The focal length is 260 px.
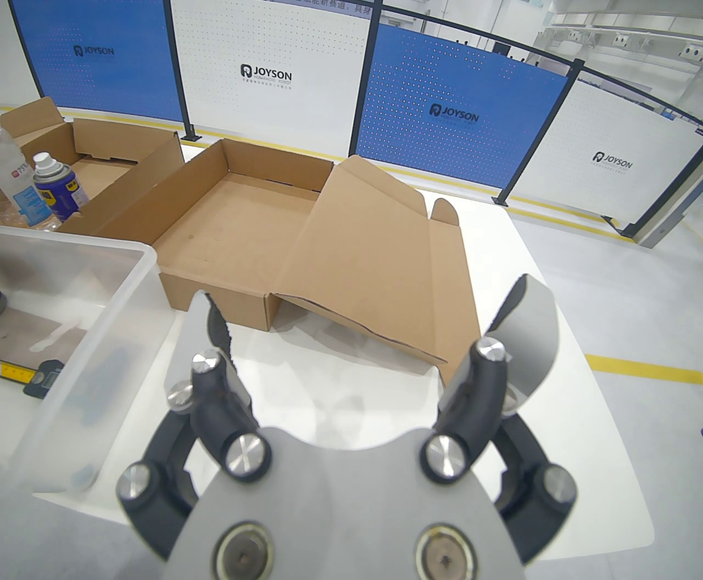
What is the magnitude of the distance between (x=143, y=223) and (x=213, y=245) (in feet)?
0.29

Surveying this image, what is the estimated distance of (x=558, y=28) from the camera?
2.10m

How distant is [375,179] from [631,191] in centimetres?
314.6

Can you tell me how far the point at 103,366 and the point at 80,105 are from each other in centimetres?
367.5

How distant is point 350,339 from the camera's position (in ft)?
1.03

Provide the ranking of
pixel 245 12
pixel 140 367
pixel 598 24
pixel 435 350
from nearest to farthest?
pixel 140 367, pixel 435 350, pixel 245 12, pixel 598 24

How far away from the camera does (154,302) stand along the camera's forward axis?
9.72 inches

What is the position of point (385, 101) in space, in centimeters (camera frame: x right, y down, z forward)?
(28.4, -141.5, 204.6)

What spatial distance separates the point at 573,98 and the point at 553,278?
137.8 cm

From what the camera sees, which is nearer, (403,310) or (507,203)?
(403,310)

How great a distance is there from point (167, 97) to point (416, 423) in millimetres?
3081

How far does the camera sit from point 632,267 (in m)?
2.04

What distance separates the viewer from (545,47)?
220.6 centimetres

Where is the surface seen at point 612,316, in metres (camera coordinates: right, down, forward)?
(1.679, 0.238, 1.587)

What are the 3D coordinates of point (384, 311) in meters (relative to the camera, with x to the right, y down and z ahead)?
(0.040, 0.037, 0.310)

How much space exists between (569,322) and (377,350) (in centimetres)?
173.7

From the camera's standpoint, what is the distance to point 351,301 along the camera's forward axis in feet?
0.97

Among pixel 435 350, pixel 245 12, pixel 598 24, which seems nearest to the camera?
pixel 435 350

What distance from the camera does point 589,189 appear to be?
229.8 centimetres

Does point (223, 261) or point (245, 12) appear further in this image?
point (245, 12)

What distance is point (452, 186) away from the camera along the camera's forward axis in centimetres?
244.5

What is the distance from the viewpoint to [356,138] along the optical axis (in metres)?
2.27

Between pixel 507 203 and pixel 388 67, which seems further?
pixel 507 203
